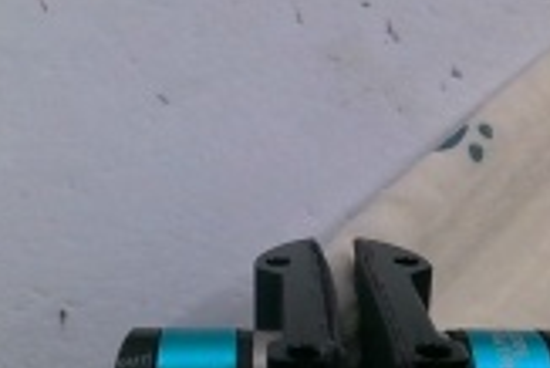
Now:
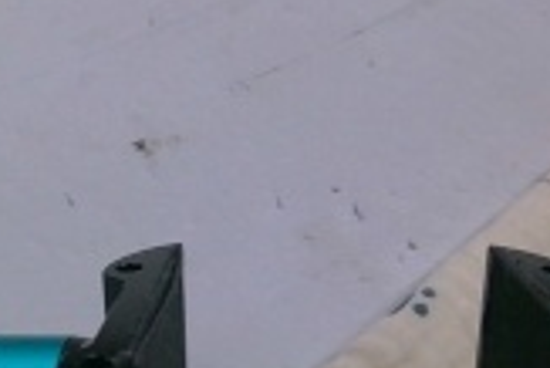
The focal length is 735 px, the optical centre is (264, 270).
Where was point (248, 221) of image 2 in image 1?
[262, 36]
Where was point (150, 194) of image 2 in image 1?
[142, 0]
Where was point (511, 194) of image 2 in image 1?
out of view
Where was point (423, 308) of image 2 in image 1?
[478, 151]
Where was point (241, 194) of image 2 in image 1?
[253, 4]
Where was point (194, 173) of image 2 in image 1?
out of view
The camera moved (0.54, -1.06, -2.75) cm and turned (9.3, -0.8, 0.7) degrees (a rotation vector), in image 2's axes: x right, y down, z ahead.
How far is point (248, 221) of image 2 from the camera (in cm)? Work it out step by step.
Same point in image 1: (262, 36)
Lens distortion: small
Without the rotation = (262, 36) rotated by (-9.3, 0.8, -0.7) degrees = (270, 162)
Disparity in y = 162 - 221 = -59 px
Pixels from centre = 162 - 270 = -108 px
Depth = (focal length * move down - pixels from centre * move ahead) / disparity = (735 * (-1.06) - (-108) * (-2.75)) / (-59) = (-779.1 - 297) / (-59) = -1076.1 / (-59) = 18.2 cm
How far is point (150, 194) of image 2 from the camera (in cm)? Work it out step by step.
Same point in image 1: (142, 0)
Lens distortion: small
Without the rotation = (142, 0) rotated by (-9.3, 0.8, -0.7) degrees = (155, 131)
Disparity in y = 131 - 194 = -63 px
Pixels from centre = 131 - 270 = -139 px
Depth = (focal length * move down - pixels from centre * move ahead) / disparity = (735 * (-1.06) - (-139) * (-2.75)) / (-63) = (-779.1 - 382.25) / (-63) = -1161.35 / (-63) = 18.4 cm
